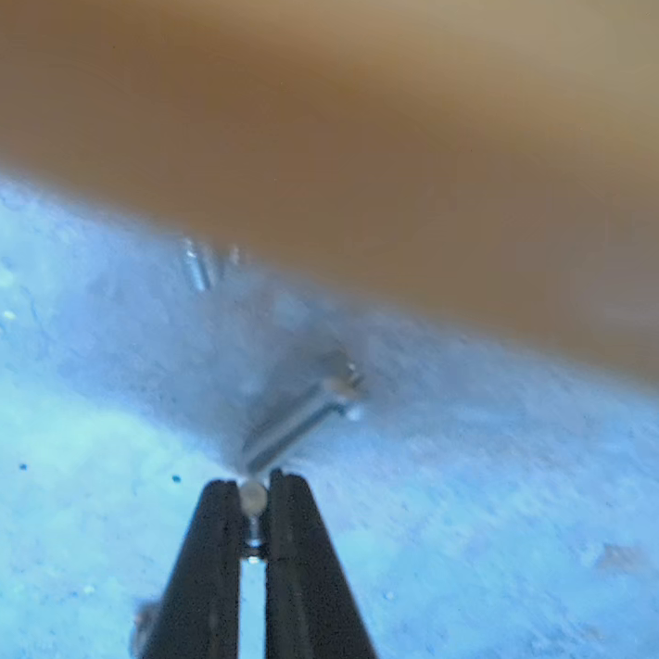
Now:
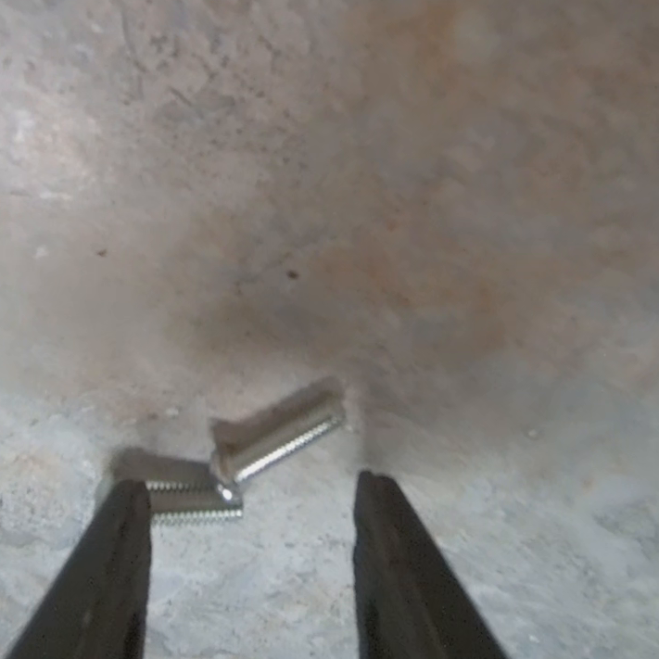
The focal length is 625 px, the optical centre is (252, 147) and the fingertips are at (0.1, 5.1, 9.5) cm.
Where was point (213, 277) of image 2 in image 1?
[113, 483]
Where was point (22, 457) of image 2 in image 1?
out of view
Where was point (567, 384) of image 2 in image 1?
[410, 555]
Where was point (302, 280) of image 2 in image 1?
[184, 482]
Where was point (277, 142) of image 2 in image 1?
[153, 383]
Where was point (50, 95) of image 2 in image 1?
out of view
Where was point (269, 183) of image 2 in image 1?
[150, 412]
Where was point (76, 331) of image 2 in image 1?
[5, 528]
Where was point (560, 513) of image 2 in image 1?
out of view
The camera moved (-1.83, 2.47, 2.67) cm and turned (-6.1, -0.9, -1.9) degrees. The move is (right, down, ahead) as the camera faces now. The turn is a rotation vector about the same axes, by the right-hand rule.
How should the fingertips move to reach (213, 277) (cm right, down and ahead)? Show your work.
In image 1: (113, 483)
Lens distortion: small, but non-square pixels can throw off triangulation
Estimated depth ≈ 8.6 cm
Right of the camera = (x - centre x) · depth / focal length = (213 - 252) · 8.6 / 625 = -0.5 cm
Down from the camera = (y - centre y) · depth / focal length = (277 - 147) · 8.6 / 625 = 1.8 cm
From the fingertips = (right, down, depth) - fingertips = (-0.5, 1.8, 8.6) - (0.1, 5.1, 9.5) = (-0.6, -3.3, -0.9) cm
Between the fingers? no
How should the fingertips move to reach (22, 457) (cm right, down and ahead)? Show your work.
In image 1: out of view, so can't triangulate
Estimated depth ≈ 10.4 cm
Right of the camera ≈ -3.8 cm
Down from the camera ≈ 4.8 cm
From the fingertips = (right, down, depth) - fingertips = (-3.8, 4.8, 10.4) - (0.1, 5.1, 9.5) = (-3.9, -0.3, 0.9) cm
Between the fingers? maybe
